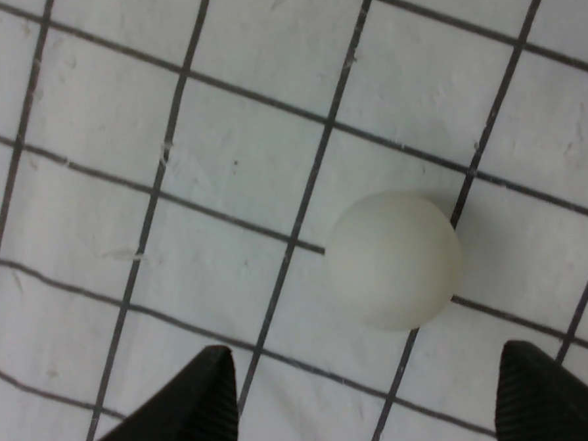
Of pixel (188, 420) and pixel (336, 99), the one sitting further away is pixel (336, 99).
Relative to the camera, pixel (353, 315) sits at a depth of 198 mm.
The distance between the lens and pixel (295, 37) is 188 mm.
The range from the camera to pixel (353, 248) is 194 mm.
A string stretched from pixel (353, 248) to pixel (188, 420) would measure 111 mm.
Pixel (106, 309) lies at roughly 211 mm from the camera.
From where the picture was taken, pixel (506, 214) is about 186 mm away.
